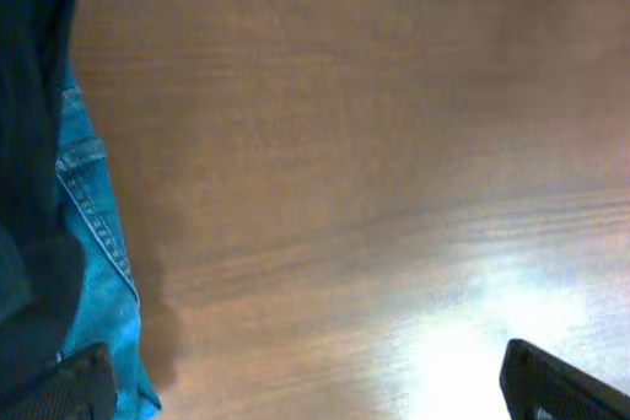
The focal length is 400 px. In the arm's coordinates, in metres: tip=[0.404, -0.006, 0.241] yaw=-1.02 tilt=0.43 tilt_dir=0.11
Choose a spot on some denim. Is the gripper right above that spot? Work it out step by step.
Denim: pixel (102, 276)
Going straight down, the gripper lands at: (252, 241)
Gap right in the image ≈ -0.110 m
Gap up in the image ≈ -0.022 m
Image right, in the arm's axes = (cos(yaw), sin(yaw)) = (cos(-1.02), sin(-1.02)) = (0.523, -0.852)
Image up, in the arm's axes = (-sin(yaw), cos(yaw)) = (0.852, 0.523)
Move = gap right × image right + gap up × image up = -0.110 × (0.523, -0.852) + (-0.022) × (0.852, 0.523) = (-0.076, 0.082) m
New position = tip + move = (0.404, -0.006) + (-0.076, 0.082) = (0.328, 0.076) m
Length of the move = √((-0.076)² + 0.082²) = 0.112 m
Lined up (within 0.02 m)? 0.112 ≥ 0.02, so no
